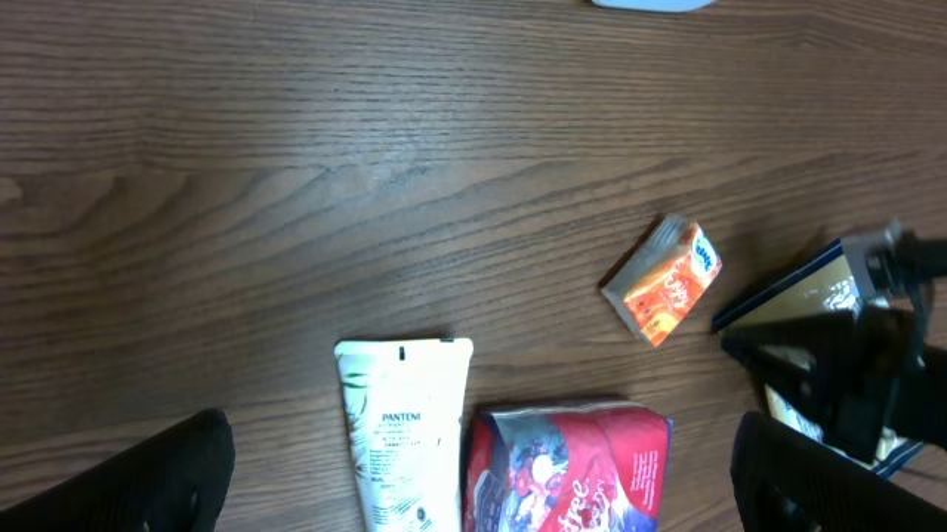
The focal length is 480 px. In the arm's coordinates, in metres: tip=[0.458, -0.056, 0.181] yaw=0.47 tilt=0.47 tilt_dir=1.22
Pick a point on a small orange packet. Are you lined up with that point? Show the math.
Small orange packet: at (656, 288)
Going straight down, the gripper lands at: (354, 283)
Error right in the picture ≈ 0.180 m
Error up in the picture ≈ -0.007 m
Picture right, in the arm's axes = (cos(yaw), sin(yaw)) = (cos(0.47), sin(0.47)) = (0.892, 0.453)
Picture up, in the arm's axes = (-sin(yaw), cos(yaw)) = (-0.453, 0.892)
Move = error right * picture right + error up * picture up = 0.180 * (0.892, 0.453) + (-0.007) * (-0.453, 0.892) = (0.164, 0.075) m
Goal = tip + move = (0.458, -0.056) + (0.164, 0.075) = (0.622, 0.019) m
Distance to move = sqrt(0.164^2 + 0.075^2) = 0.180 m
Lined up (within 0.02 m)? 0.180 >= 0.02, so no
